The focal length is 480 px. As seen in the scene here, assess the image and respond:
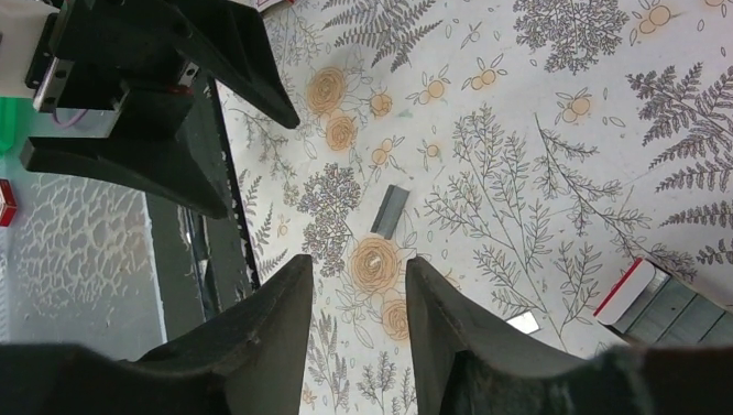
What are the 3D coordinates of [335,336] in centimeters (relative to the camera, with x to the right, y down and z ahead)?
(-2.3, 9.3, 34.3)

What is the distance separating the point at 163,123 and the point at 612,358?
33.8 cm

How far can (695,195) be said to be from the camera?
0.23 meters

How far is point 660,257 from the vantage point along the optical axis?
0.24 meters

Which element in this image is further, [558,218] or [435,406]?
[558,218]

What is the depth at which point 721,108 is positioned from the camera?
0.23 m

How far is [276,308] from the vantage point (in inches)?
3.86

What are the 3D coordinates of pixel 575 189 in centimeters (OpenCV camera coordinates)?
(11.7, -1.0, 26.7)

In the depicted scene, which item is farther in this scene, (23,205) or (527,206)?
(23,205)

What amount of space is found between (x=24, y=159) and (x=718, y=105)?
14.75 inches

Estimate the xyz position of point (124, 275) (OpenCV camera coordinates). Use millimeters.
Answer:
(-255, 72, 498)

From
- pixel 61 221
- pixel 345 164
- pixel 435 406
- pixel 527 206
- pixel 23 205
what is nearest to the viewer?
pixel 435 406

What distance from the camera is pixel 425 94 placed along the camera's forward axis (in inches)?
12.98

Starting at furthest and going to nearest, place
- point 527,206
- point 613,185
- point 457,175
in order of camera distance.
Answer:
point 457,175
point 527,206
point 613,185

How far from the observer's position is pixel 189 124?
47.5 centimetres

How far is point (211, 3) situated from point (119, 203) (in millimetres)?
337

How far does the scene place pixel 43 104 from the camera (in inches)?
10.43

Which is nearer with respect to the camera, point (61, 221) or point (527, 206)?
point (527, 206)

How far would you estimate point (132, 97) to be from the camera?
0.29 m

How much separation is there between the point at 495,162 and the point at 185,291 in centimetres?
30.3

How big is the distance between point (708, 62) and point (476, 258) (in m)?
0.16

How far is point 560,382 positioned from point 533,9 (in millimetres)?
302

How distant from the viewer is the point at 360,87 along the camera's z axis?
1.188ft
